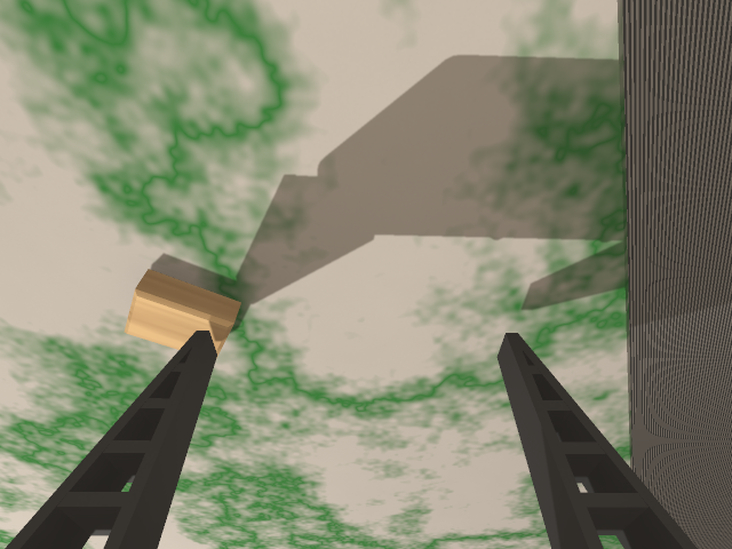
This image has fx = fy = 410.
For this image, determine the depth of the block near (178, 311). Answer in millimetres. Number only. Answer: 145
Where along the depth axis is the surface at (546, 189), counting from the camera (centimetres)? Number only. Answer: 12.9
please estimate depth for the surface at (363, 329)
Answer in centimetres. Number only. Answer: 17.1
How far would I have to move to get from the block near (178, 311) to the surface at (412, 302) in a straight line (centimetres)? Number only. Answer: 8.5
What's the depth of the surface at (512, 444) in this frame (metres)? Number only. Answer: 0.229
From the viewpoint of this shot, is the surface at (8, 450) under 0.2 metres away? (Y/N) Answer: N.
